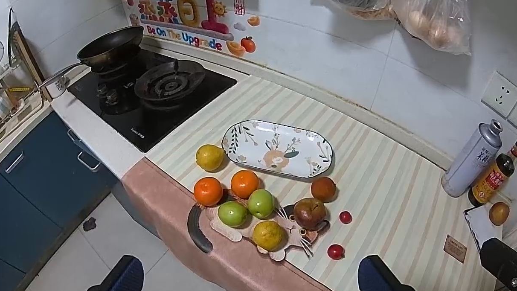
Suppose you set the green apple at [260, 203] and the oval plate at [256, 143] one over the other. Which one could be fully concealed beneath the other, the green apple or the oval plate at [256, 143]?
the green apple

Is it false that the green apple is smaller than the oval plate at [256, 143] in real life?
no

